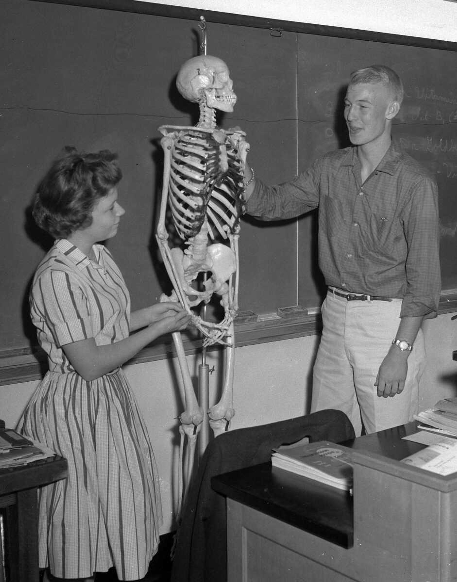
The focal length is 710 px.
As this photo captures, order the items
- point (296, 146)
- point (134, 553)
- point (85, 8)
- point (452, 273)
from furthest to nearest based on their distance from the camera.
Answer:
point (452, 273)
point (296, 146)
point (85, 8)
point (134, 553)

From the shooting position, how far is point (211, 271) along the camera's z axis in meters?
2.58

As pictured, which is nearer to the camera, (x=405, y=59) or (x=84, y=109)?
(x=84, y=109)

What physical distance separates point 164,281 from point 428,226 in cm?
107

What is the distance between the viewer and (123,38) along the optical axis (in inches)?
106

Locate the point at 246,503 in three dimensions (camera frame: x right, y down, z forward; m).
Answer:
(0.05, 0.54, 1.77)

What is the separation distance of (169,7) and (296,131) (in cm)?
81

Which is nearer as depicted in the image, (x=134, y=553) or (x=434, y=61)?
(x=134, y=553)

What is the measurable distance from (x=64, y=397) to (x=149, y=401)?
0.89 metres

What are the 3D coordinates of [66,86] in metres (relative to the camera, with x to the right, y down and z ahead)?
(-0.59, -0.75, 2.59)

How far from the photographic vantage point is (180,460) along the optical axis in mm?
2639

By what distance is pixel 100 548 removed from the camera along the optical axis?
2160 mm

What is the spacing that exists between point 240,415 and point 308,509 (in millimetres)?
1631

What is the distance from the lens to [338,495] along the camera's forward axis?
5.73 ft

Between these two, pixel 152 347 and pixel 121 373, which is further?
pixel 152 347

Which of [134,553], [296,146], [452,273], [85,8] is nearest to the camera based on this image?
[134,553]

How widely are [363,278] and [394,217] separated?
0.85 ft

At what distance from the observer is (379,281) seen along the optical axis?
272cm

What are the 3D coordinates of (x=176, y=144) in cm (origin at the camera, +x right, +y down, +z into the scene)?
(-17, -49, 234)

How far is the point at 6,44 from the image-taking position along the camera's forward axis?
2445 mm

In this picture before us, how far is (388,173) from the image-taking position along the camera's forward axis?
267 cm

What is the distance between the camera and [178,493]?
2.74 metres

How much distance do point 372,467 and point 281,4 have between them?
2.47 metres
